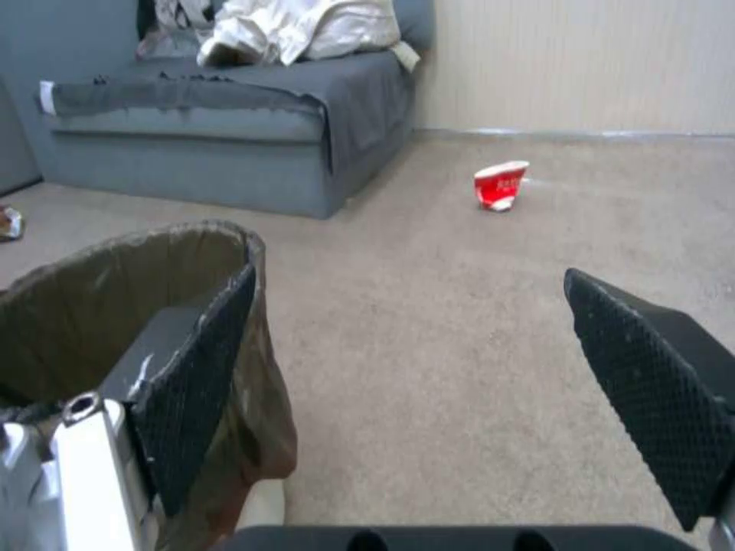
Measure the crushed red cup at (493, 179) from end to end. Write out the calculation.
Physical size ~ 12.4 cm
Opposite edges: (476, 172), (518, 189)
Apparent size = sqrt((518 - 476)**2 + (189 - 172)**2) = 45 px
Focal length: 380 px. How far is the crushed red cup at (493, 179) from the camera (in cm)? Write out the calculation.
Depth = focal length * physical size / apparent size = 380 * 12.4 / 45 = 104.7 cm
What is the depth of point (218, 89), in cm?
100.8
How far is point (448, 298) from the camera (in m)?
0.74
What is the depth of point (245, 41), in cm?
114.3
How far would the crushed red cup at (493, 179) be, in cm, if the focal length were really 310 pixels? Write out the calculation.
Depth = focal length * physical size / apparent size = 310 * 12.4 / 45 = 85.4 cm
